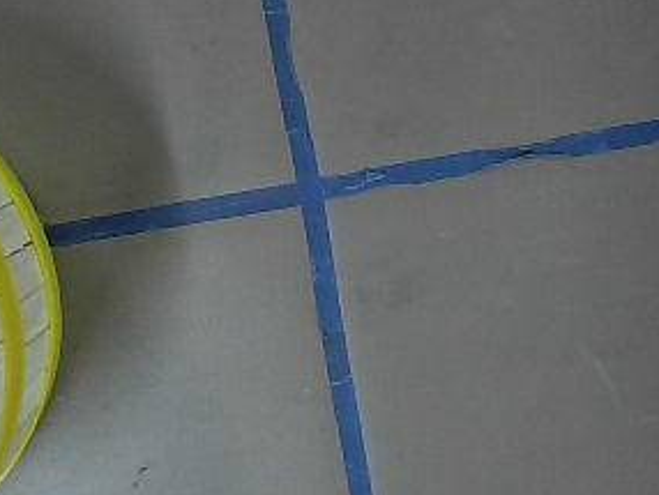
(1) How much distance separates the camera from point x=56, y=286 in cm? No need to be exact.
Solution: approx. 46 cm
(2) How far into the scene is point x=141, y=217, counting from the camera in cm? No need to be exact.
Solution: approx. 46 cm
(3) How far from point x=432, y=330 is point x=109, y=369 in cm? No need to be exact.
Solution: approx. 14 cm
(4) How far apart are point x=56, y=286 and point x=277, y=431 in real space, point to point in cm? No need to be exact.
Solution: approx. 11 cm
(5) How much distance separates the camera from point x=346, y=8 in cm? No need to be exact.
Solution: approx. 44 cm
